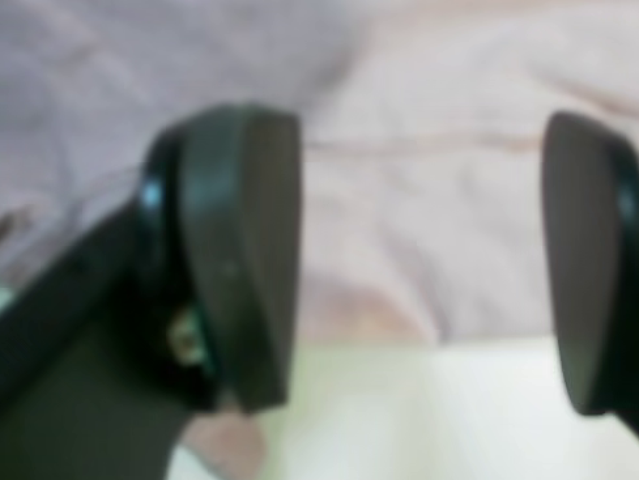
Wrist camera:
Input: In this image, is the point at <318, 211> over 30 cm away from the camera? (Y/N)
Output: N
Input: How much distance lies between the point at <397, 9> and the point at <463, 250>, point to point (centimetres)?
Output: roughly 6.0 cm
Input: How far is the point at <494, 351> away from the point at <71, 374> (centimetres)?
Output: roughly 13.0 cm
